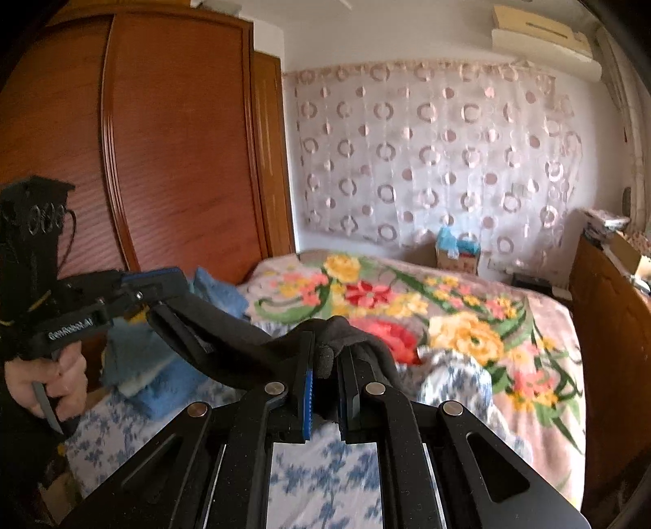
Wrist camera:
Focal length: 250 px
depth to pixel (384, 160):
181 cm
camera-to-pixel (398, 235) distance:
205 cm
dist pixel (113, 243) to pixel (384, 160):
187 cm
